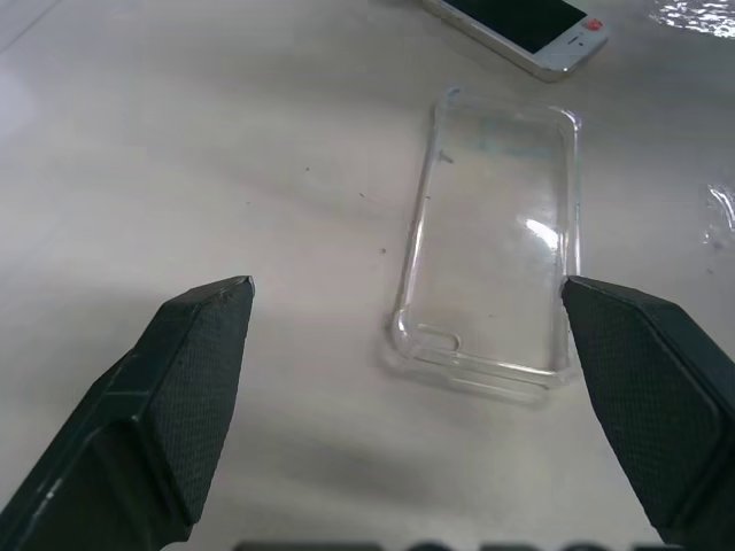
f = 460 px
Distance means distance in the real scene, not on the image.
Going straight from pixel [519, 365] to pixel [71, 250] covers 0.149 meters.
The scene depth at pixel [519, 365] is 0.138 meters.
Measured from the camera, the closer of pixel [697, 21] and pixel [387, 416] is pixel [387, 416].
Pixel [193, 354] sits 0.070 meters from the camera.
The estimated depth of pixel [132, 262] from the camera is 0.148 meters.
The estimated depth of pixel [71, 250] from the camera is 0.149 meters.
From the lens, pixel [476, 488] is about 0.118 meters away.
